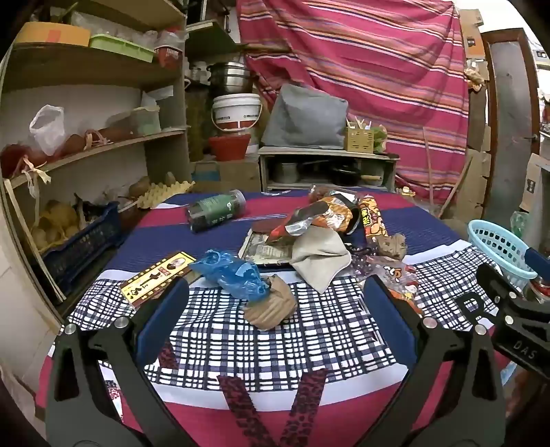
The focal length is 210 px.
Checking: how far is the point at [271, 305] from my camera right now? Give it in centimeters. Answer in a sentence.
That's 20.4cm.

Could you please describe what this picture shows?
The picture shows assorted bottles, wrappers and other litter on a table covered with a patterned cloth, with black gripper parts in the foreground and cluttered shelves behind.

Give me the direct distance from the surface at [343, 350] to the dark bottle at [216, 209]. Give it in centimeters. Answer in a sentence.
They're about 34.2cm apart.

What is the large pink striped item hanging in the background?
It is a piece of striped fabric hung like a curtain.

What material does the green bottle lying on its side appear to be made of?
Glass or clear plastic.

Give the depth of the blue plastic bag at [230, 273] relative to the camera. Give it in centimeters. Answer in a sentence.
I'd estimate 21.9cm.

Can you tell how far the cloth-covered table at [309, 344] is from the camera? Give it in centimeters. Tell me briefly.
Depth: 18.8cm.

